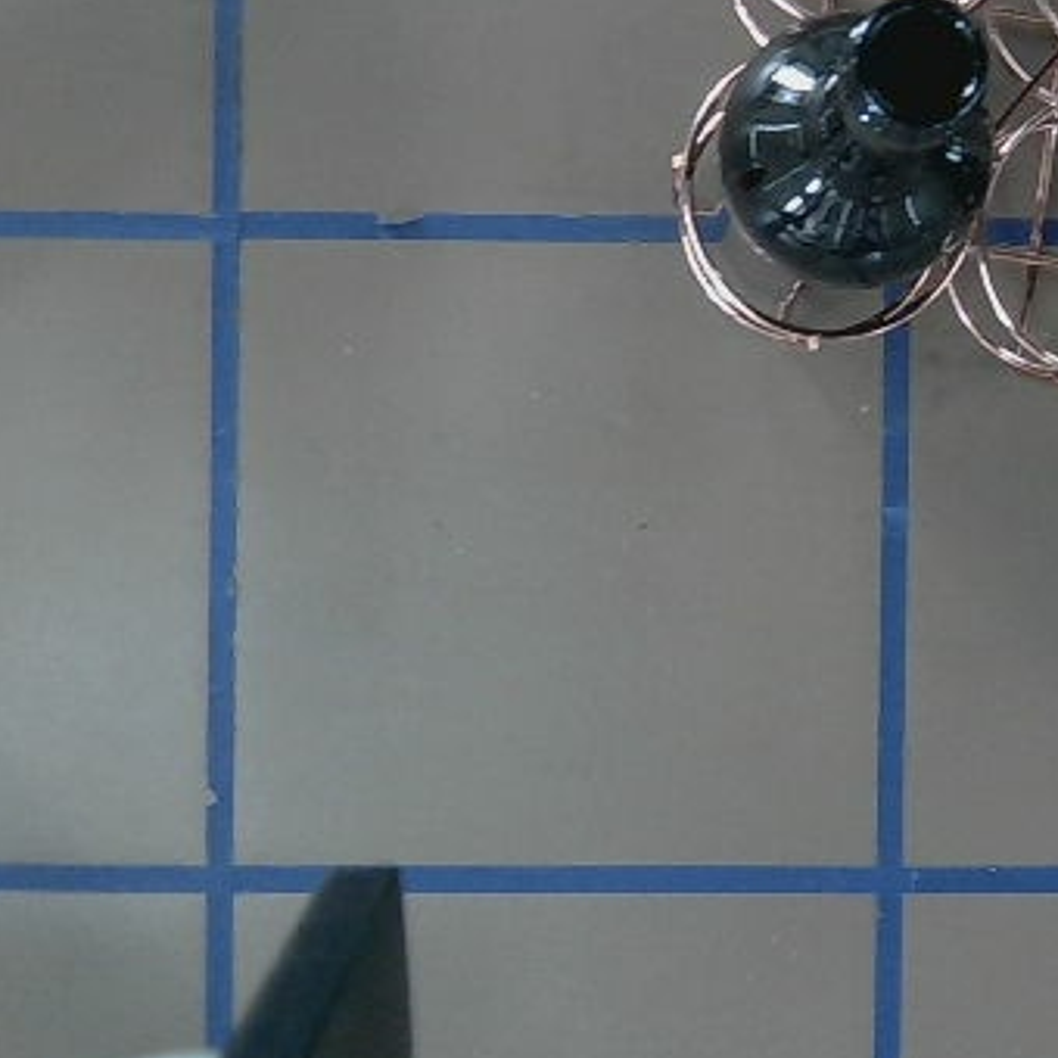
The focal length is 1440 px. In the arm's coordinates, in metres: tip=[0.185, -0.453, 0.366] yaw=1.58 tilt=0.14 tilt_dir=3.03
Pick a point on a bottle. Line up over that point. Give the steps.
Bottle: at (885, 110)
Where the gripper would land: (751, 563)
Gap right in the image ≈ 0.021 m
Gap up in the image ≈ 0.110 m
Image right, in the arm's axes = (cos(yaw), sin(yaw)) = (cos(1.58), sin(1.58)) = (-0.009, 1.000)
Image up, in the arm's axes = (-sin(yaw), cos(yaw)) = (-1.000, -0.009)
Move = gap right × image right + gap up × image up = 0.021 × (-0.009, 1.000) + 0.110 × (-1.000, -0.009) = (-0.110, 0.020) m
Goal = tip + move = (0.185, -0.453) + (-0.110, 0.020) = (0.075, -0.433) m
Distance to move = √((-0.110)² + 0.020²) = 0.112 m
Lined up to begin with (within 0.02 m)? 0.112 ≥ 0.02, so no
